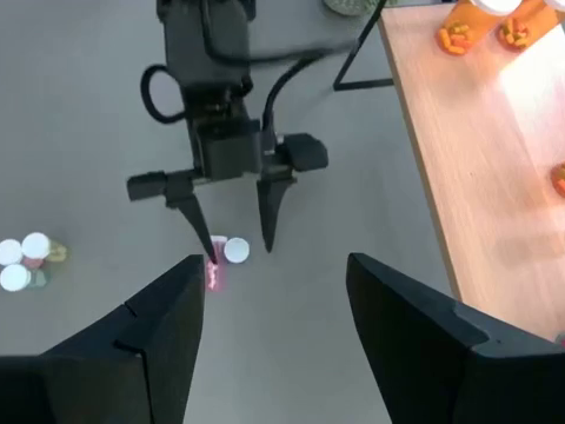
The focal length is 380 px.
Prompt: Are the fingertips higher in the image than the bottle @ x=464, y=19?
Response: no

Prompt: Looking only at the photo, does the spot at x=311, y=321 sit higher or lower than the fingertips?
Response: lower

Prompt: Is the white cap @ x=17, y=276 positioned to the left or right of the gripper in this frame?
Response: left

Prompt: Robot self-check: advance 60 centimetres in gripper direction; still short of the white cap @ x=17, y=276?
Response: no

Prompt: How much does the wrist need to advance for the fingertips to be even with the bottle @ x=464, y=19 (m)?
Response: roughly 0.295 metres

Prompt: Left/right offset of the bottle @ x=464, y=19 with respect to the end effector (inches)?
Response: right: 7.5 inches

